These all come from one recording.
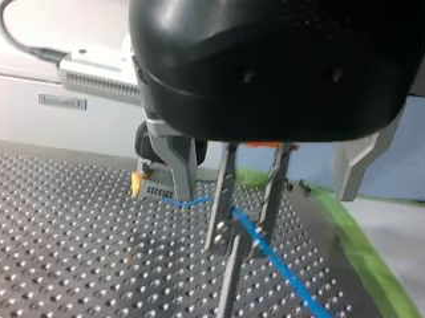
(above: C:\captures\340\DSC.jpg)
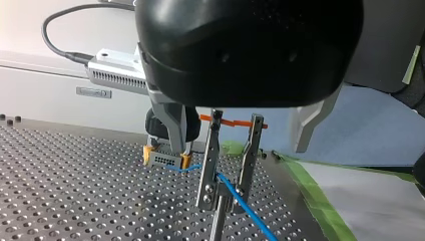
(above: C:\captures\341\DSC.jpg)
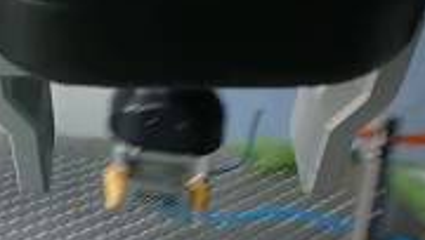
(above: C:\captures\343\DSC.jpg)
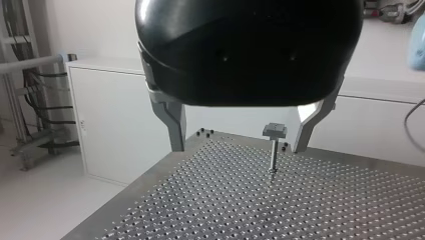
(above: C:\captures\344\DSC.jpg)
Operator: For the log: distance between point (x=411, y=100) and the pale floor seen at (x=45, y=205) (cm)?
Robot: Roughly 179.3 centimeters.
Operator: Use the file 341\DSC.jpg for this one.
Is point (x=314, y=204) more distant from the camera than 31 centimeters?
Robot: yep
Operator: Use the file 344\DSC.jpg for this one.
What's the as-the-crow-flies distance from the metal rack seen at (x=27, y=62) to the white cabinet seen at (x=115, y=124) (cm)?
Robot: Just about 65.7 centimeters.
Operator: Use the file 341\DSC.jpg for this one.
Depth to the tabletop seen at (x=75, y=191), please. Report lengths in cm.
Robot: I'd estimate 39.0 centimeters.
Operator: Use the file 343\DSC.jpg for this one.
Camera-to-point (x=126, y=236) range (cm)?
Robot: 48.7 centimeters, roughly.
